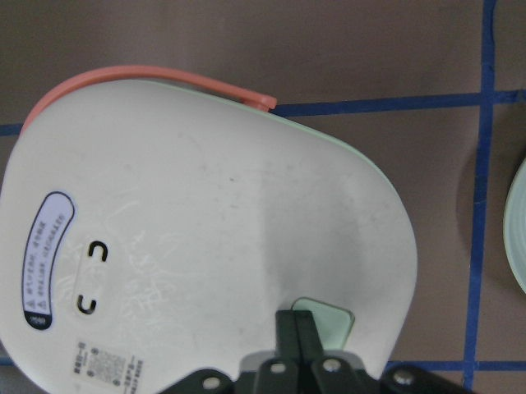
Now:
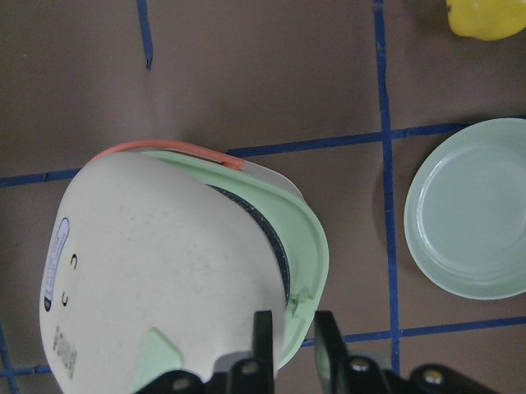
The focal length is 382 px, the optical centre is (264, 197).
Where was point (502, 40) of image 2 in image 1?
out of view
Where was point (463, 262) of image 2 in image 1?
out of view
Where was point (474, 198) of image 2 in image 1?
out of view
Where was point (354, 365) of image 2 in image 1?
on the gripper
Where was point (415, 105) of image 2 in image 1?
out of view
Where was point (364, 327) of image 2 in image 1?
[428, 353]
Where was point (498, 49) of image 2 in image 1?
out of view
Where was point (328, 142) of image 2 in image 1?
[404, 103]
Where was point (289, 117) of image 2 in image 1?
[353, 66]
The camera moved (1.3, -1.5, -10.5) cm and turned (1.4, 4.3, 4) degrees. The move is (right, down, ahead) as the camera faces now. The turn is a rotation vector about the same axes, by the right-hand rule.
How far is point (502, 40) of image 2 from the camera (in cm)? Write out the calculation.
Same point in image 1: out of view, so can't triangulate
Estimated depth ≈ 40.1 cm
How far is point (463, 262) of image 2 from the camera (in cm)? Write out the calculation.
Same point in image 1: out of view, so can't triangulate
Estimated depth ≈ 43.7 cm
